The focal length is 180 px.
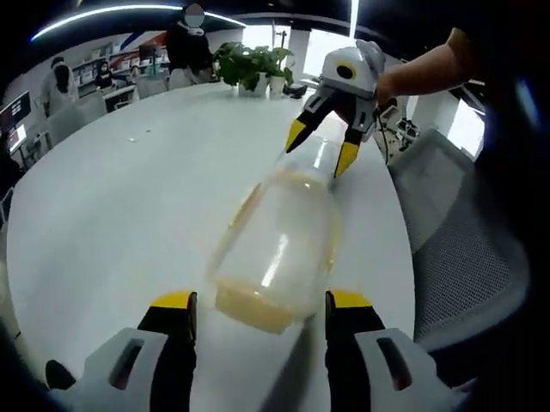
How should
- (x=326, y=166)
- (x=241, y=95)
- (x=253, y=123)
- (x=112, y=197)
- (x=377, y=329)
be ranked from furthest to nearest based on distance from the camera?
(x=241, y=95) > (x=253, y=123) > (x=326, y=166) > (x=112, y=197) > (x=377, y=329)

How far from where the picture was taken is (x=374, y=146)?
1.606 ft

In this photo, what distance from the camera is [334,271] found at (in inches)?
6.52

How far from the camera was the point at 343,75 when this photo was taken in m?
0.18

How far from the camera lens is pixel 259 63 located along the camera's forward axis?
0.59m

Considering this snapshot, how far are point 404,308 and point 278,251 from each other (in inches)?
6.29

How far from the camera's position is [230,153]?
0.995 ft

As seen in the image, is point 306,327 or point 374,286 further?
point 374,286

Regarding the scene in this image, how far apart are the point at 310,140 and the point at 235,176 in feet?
0.78

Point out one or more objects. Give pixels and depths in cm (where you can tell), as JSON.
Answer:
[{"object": "grey mesh chair", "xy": [464, 232]}, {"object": "white round table", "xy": [128, 198], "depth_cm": 19.6}, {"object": "clear container", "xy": [277, 245]}, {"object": "latches", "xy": [253, 311], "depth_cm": 13.0}]

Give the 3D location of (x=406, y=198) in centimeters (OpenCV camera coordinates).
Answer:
(30.3, -2.0, 31.2)

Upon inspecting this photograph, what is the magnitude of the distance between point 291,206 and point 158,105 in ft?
2.46

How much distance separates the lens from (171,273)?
0.14 meters

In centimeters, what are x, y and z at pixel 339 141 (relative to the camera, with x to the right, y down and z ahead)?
(19.3, -17.9, 44.0)

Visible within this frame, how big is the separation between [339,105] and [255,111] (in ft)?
1.18

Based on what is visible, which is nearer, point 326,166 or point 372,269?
point 372,269

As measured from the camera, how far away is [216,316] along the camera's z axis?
122 millimetres

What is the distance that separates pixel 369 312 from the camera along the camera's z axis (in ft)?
0.25
